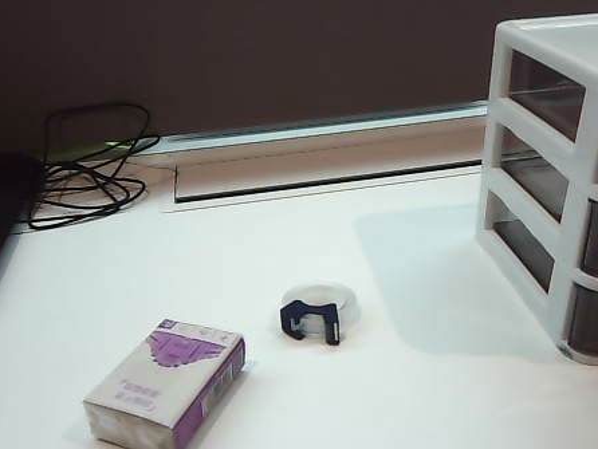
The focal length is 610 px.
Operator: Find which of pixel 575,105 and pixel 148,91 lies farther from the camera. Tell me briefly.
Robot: Pixel 148,91 is further away.
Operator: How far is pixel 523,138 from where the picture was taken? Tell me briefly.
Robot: It's roughly 36.2 centimeters from the lens.
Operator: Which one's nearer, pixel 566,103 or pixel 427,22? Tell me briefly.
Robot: Pixel 566,103 is closer to the camera.
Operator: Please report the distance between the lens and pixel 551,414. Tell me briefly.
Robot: About 30.7 centimeters from the camera.
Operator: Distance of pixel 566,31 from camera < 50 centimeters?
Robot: yes
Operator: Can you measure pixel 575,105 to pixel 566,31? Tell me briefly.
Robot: The distance is about 7.2 centimeters.
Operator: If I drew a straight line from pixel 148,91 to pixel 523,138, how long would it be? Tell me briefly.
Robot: Around 41.3 centimeters.
